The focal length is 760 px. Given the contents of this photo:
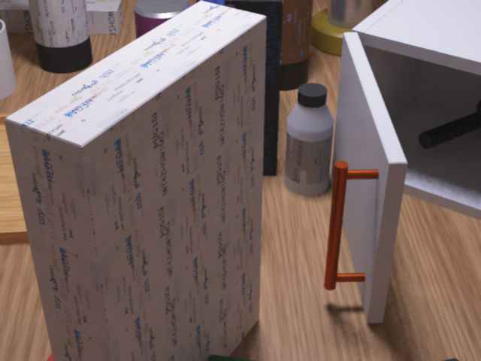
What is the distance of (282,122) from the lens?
948mm

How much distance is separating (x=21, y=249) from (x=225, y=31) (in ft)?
1.223

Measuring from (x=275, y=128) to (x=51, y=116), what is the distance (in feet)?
1.447

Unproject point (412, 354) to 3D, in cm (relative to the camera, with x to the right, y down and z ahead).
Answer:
(14.5, 14.7, 63.9)

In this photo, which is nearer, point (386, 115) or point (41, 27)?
point (386, 115)

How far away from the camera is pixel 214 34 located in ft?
1.584

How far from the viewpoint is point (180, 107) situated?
44.6cm

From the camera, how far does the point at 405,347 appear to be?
645mm

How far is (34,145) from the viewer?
15.54 inches

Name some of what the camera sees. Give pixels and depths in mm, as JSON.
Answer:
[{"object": "box", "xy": [150, 192], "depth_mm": 446}, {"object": "bottle", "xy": [309, 142], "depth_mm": 783}]

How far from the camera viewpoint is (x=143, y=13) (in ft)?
3.142

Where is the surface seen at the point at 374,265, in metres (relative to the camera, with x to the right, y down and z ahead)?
(0.111, 0.071, 0.627)

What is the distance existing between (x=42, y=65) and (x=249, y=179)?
1.953 ft

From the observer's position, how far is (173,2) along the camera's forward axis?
981 mm

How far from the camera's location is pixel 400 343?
650 mm

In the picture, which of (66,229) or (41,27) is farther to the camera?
(41,27)

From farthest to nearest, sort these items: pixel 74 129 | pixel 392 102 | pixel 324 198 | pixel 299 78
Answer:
pixel 299 78, pixel 392 102, pixel 324 198, pixel 74 129

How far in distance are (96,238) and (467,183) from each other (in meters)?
0.523
